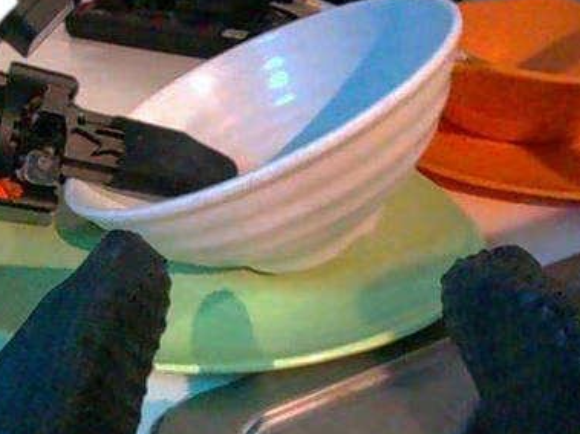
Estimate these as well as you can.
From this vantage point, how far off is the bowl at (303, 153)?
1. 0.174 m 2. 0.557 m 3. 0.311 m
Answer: 1
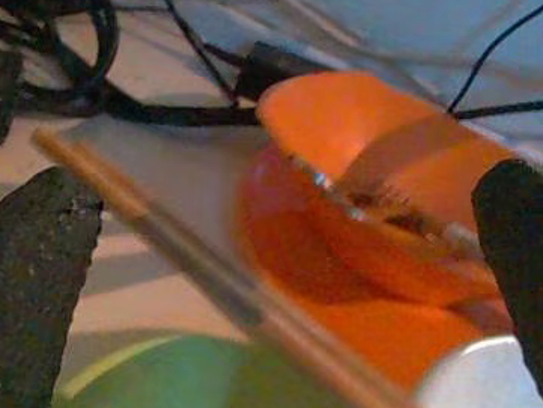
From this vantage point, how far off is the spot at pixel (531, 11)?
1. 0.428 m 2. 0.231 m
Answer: 1
